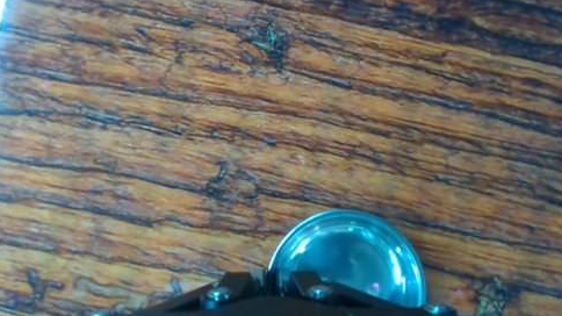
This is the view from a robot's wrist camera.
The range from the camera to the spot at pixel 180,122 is 27.2 centimetres.
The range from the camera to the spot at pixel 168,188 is 27.2 centimetres.
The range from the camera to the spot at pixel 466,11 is 27.4 centimetres.
